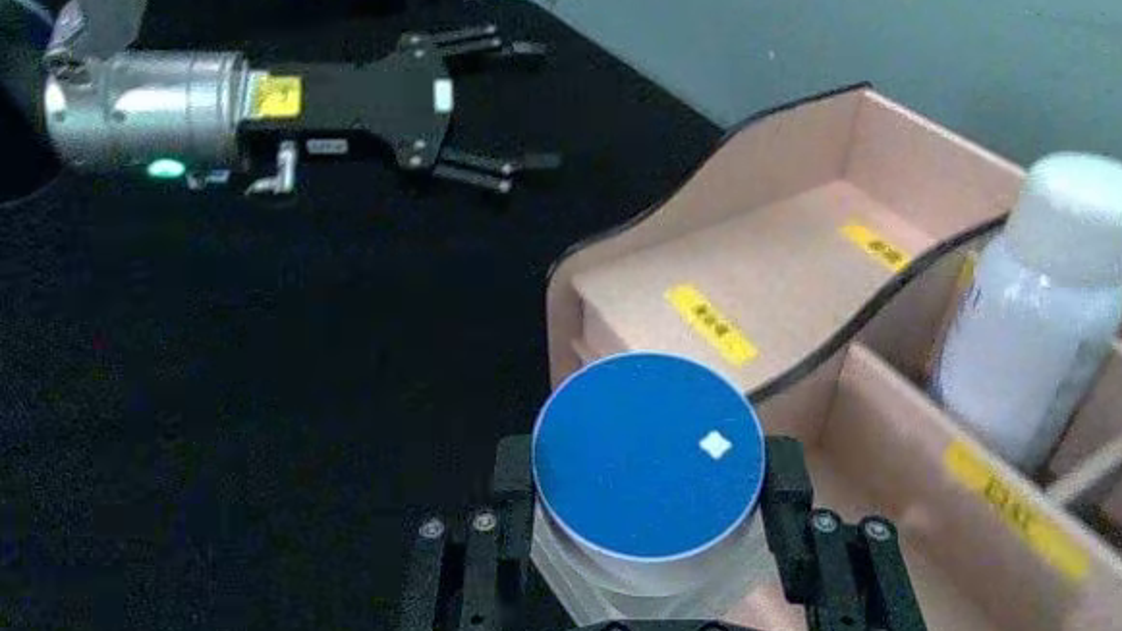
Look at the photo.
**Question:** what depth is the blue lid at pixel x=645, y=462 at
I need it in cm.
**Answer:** Approx. 15.2 cm

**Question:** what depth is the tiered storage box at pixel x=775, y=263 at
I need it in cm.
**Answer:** Approx. 35.6 cm

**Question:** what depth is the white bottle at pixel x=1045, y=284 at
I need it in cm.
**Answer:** Approx. 22.3 cm

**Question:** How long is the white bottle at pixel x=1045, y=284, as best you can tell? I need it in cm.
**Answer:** Approx. 9.8 cm

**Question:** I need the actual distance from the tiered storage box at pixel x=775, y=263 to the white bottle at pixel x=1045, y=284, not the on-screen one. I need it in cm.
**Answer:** Approx. 14.3 cm

